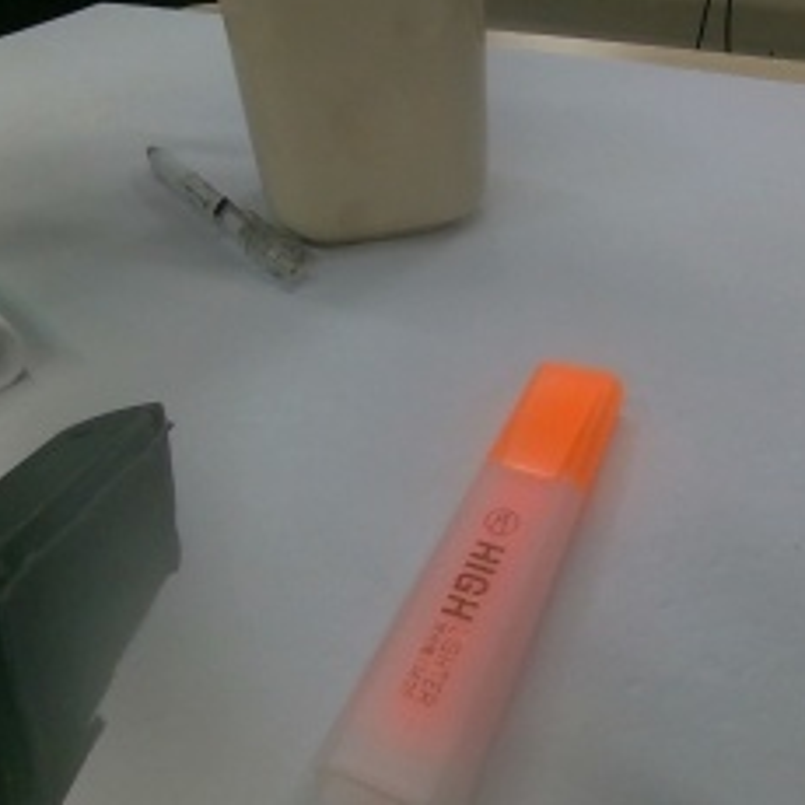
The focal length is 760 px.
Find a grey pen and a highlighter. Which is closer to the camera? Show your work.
Grey pen: at (271, 246), depth ≈ 26.6 cm
Highlighter: at (421, 715), depth ≈ 12.7 cm
Depths: 12.7 < 26.6
Answer: highlighter
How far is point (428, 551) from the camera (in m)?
0.170
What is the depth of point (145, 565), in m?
0.081
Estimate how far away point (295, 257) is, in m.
0.263
